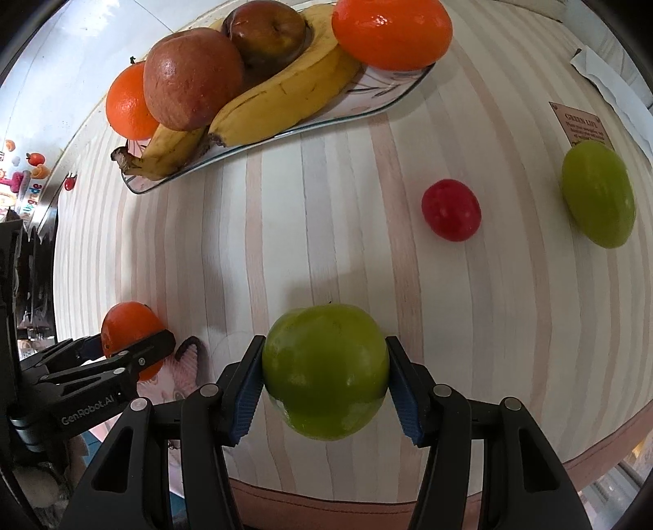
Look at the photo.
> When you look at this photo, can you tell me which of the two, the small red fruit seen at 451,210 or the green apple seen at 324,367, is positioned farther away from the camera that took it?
The small red fruit
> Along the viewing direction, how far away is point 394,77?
11.6 centimetres
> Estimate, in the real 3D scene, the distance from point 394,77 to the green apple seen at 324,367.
16.4 centimetres
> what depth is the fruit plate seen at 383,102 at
11.5 centimetres
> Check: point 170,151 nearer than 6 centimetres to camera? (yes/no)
No
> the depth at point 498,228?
11.2 centimetres
